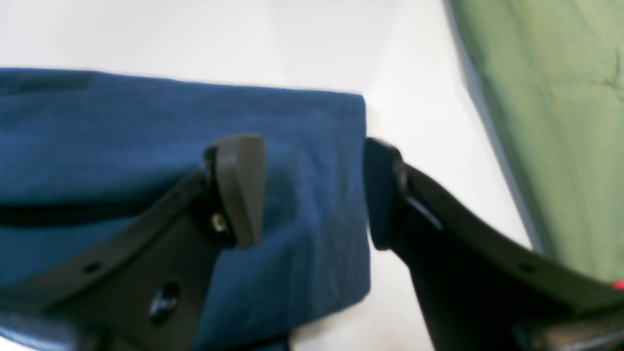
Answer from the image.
Estimate, in the real 3D scene, the distance from the point at (487, 57) to the point at (338, 230). [mm]

roughly 195 mm

ok so the point at (176, 238) and the point at (51, 200), which one is further away from the camera in this shot

I'd go with the point at (51, 200).

The point at (487, 57) and the point at (338, 230): which one is nearer to the camera?

The point at (338, 230) is closest.

In this image, is the point at (373, 44) over 400 mm away from the camera?

no

Of the point at (586, 79) and the point at (45, 119), which sits deeper in the scene?

The point at (586, 79) sits farther back.

What's the 3D distance the point at (373, 44) to the point at (51, 200), in mm?

Just about 248 mm.

